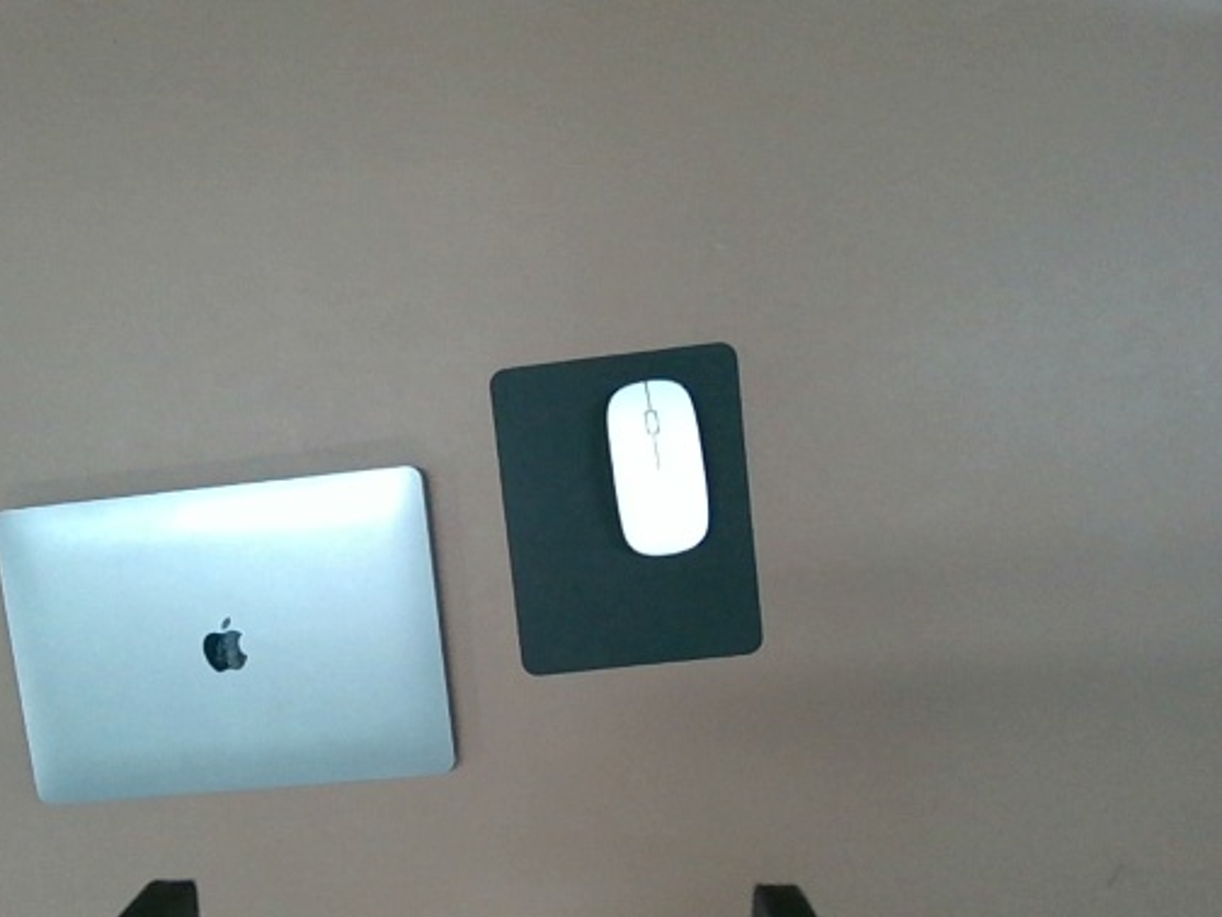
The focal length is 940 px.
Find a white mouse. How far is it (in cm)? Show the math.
Pixel: (653, 423)
Edges: (646, 381), (670, 554)
Size in pixels = √((670 − 646)² + (554 − 381)²) = 175 px
Actual size ≈ 11.3 cm
Depth = focal length × actual size / size in pixels = 940 × 11.3 / 175 = 60.7 cm
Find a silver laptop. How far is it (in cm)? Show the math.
Pixel: (221, 639)
Edges: (15, 664), (437, 618)
Size in pixels = √((437 − 15)² + (664 − 618)²) = 424 px
Actual size ≈ 30.3 cm
Depth = focal length × actual size / size in pixels = 940 × 30.3 / 424 = 67.2 cm
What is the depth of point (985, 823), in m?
0.645
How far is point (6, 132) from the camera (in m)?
0.629
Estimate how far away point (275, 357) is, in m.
0.636
